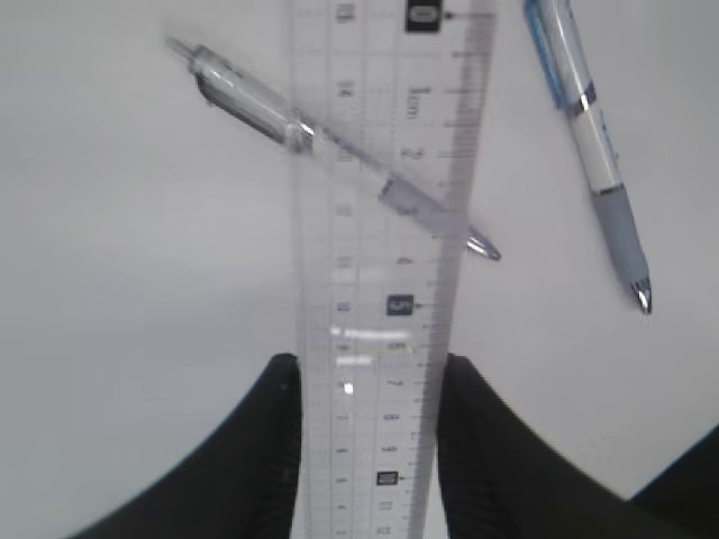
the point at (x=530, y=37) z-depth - 8.6 inches.
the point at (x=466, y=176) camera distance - 8.8 inches.
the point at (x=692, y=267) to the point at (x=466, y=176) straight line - 4.1 inches.
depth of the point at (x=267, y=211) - 8.7 inches.
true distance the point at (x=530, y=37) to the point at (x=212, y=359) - 7.1 inches.
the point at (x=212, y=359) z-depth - 9.0 inches.
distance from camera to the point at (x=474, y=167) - 8.8 inches.
